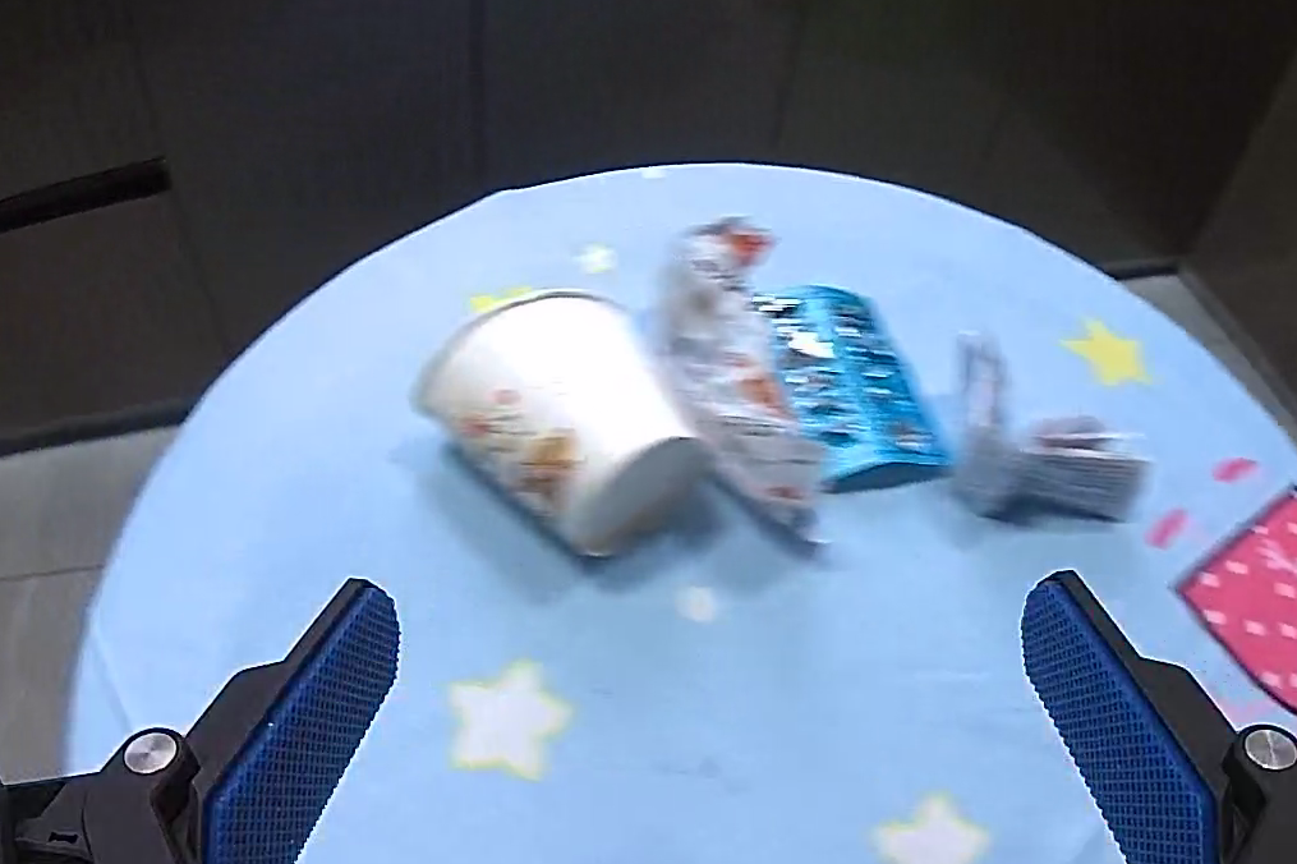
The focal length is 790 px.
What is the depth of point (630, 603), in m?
0.249
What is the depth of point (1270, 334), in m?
1.264
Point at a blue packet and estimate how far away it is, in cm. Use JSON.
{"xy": [856, 385], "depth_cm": 31.2}
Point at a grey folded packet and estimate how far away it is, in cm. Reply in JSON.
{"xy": [1048, 467], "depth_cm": 27.8}
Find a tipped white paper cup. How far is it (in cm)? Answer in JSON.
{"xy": [565, 431], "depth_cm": 23.3}
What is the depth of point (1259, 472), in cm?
32.9
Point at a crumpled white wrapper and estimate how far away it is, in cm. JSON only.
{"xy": [737, 385], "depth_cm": 26.5}
